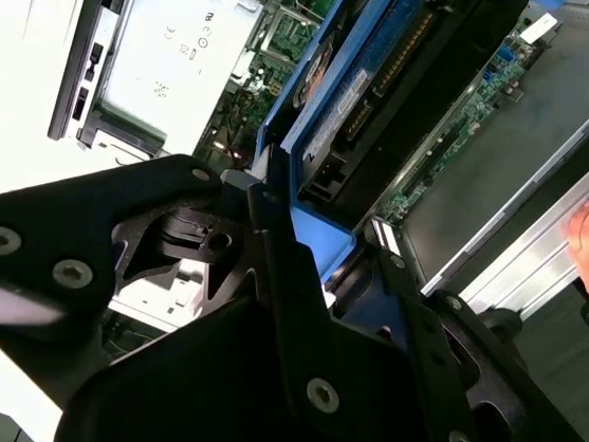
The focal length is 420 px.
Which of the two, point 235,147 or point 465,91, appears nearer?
point 465,91

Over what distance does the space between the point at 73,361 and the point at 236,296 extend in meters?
0.038

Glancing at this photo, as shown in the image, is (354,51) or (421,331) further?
(354,51)

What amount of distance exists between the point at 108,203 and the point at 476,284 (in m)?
0.597

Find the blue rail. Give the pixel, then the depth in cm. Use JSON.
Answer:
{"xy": [323, 237], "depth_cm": 13.8}

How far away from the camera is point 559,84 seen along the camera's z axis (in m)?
0.371

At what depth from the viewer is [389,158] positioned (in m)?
0.134

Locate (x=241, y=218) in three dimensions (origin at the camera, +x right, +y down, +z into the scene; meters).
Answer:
(-0.014, -0.001, 0.112)

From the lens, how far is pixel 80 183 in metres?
0.084

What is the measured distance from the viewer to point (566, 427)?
9.5cm

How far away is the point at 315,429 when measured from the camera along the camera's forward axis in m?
0.062

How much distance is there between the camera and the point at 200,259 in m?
0.109

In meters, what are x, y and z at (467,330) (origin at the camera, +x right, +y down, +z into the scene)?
(0.047, 0.030, 0.115)

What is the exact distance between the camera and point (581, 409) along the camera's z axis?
76.97 inches

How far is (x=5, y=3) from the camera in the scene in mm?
412

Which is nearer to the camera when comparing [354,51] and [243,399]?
[243,399]

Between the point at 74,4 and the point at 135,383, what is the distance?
10.96 inches

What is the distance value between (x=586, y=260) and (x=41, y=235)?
0.604 metres
